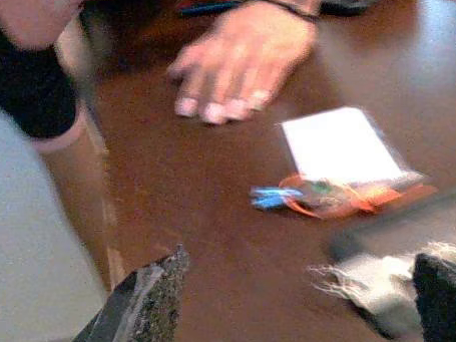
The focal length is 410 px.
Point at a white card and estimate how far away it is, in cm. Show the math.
Position in the image: (337, 145)
Endpoints: (295, 160), (381, 140)
Size in pixels = sqrt((381 - 295)^2 + (160 - 140)^2) = 88 px
Real size ≈ 6.4 cm
Distance from the camera = focal length * real size / size in pixels = 410 * 6.4 / 88 = 29.8 cm
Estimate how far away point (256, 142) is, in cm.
32.2
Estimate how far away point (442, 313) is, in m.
0.093
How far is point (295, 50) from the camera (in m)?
0.387
